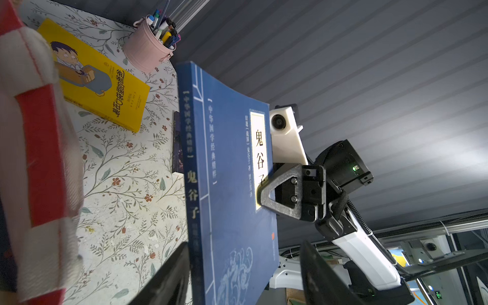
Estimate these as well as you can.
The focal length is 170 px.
Seen from the camera, the navy book near (226, 135) lies at a depth of 12.1 centimetres.
Lining my fingers up with the navy book near (226, 135) takes a sideways move of 1.2 centimetres left.
